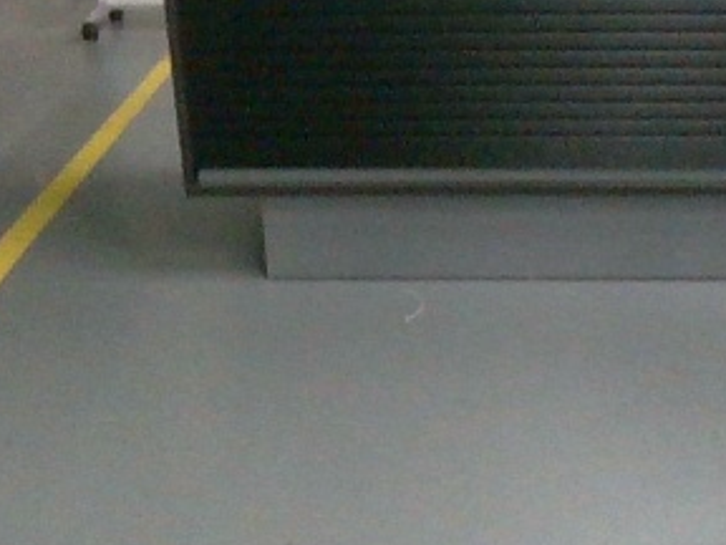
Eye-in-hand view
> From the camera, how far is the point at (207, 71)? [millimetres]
~1368 mm
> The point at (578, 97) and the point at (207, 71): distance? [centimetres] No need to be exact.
~48 cm
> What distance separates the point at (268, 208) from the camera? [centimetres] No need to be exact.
~151 cm
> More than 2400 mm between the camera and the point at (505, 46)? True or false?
False
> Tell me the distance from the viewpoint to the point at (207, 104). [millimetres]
~1384 mm
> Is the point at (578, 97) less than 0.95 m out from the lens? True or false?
False
